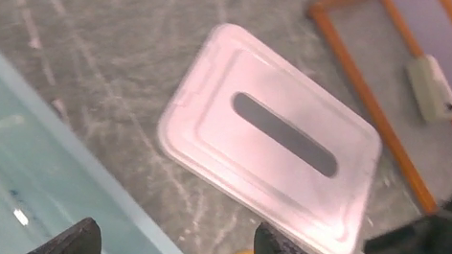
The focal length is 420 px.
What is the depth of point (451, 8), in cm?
50.0
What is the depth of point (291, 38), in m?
0.60
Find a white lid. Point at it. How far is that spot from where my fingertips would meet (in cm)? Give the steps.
Where the fingertips would meet: at (176, 227), depth: about 14.9 cm
White lid: at (258, 130), depth: about 50.7 cm
Forward = object depth - fingertip depth = 50.7 - 14.9 = 35.8 cm
Right of the fingertips: about 8.5 cm
Down from the fingertips: about -7.6 cm
Total distance = sqrt(forward^2 + right^2 + down^2) = sqrt(35.8^2 + 8.5^2 + (-7.6)^2) = 37.6 cm
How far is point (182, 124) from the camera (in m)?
0.47
